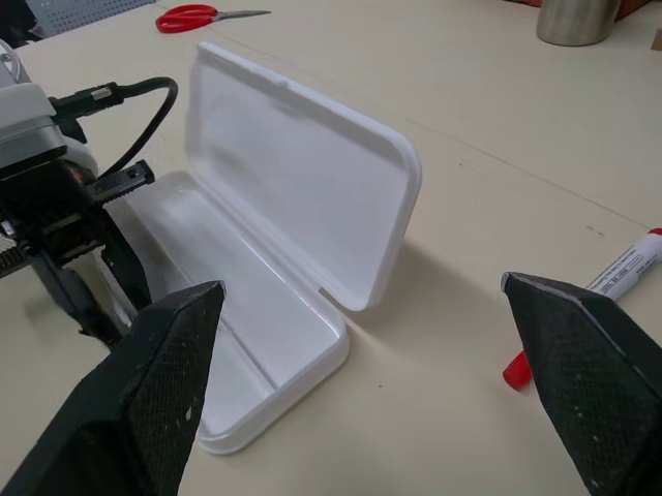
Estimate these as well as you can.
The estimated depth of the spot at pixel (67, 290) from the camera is 0.191 m.
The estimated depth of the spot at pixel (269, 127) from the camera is 0.223 m.
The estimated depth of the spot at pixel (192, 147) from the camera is 0.302 m.
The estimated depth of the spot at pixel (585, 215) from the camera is 0.252 m.
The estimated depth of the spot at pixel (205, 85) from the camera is 0.263 m.
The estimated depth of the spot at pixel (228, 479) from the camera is 0.167 m.
